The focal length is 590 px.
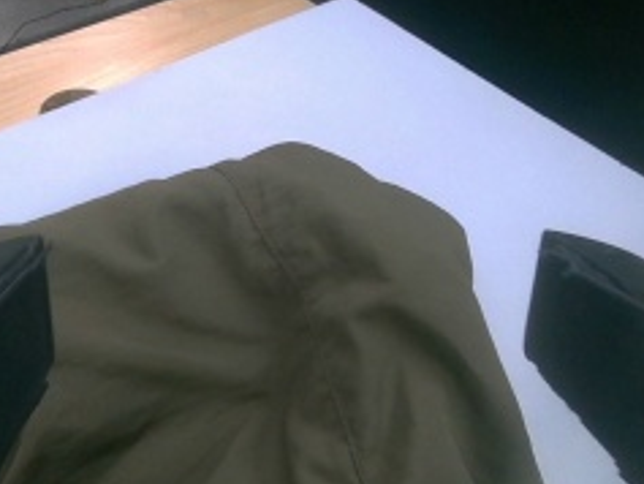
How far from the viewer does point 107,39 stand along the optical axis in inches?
16.69

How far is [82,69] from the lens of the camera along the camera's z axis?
0.397 meters

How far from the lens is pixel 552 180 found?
0.402 meters

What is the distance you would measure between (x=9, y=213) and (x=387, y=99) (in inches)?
10.17

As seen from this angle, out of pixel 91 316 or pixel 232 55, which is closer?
pixel 91 316

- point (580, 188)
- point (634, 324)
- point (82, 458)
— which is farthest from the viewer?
point (580, 188)

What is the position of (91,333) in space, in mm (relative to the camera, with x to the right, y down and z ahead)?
(-85, 34, 209)

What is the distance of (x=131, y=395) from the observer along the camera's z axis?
0.680 feet

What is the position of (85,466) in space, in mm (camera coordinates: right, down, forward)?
(-83, 79, 199)

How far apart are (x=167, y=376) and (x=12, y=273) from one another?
0.480 ft

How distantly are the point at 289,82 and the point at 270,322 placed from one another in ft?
0.705

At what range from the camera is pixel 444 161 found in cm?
38.8

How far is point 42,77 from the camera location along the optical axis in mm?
383

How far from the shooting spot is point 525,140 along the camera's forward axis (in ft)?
1.394

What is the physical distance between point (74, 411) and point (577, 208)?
0.319m

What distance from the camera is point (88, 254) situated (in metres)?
0.217

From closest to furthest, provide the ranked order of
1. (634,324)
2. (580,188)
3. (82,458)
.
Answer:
(634,324), (82,458), (580,188)

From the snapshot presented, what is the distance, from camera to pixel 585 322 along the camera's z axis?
93 mm

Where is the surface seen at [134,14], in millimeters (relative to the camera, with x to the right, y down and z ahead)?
(-150, -183, 452)

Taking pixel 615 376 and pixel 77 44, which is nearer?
pixel 615 376

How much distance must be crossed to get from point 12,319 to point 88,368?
0.460ft

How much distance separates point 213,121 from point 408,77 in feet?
0.518

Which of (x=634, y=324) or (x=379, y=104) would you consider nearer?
(x=634, y=324)
